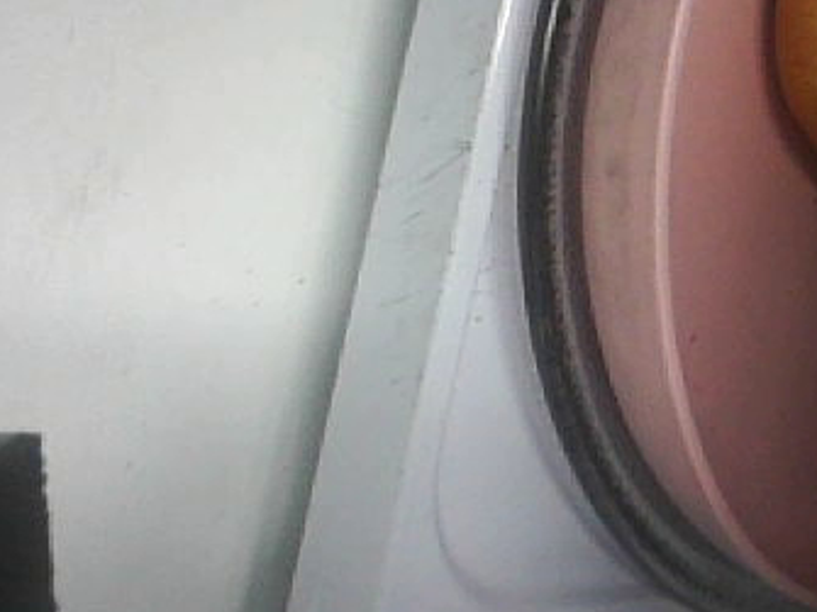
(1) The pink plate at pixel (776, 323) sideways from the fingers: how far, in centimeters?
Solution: 7.6 centimeters right
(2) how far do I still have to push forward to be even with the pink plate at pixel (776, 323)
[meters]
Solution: 0.149 meters
